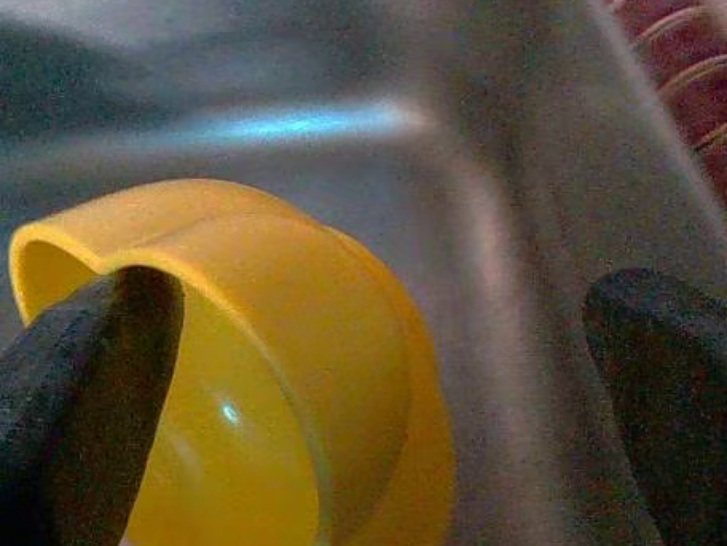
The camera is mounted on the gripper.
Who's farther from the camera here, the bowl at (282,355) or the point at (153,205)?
In this photo, of the bowl at (282,355) and the point at (153,205), the more distant one is the point at (153,205).
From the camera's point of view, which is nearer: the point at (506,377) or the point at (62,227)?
Between the point at (506,377) and the point at (62,227), the one that comes first in depth is the point at (62,227).
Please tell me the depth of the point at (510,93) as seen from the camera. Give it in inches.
Seen from the camera, the point at (510,93) lies at a depth of 10.7 inches.
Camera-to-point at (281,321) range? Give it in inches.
The point at (281,321) sits 3.6 inches from the camera.
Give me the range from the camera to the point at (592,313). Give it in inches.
The estimated depth of the point at (592,313) from the camera is 3.9 inches.
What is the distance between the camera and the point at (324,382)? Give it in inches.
The distance between the lens and the point at (324,382) is 3.7 inches.
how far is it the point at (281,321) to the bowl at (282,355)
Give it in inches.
The distance separating the point at (281,321) and the bowl at (282,355) is roughly 0.2 inches.
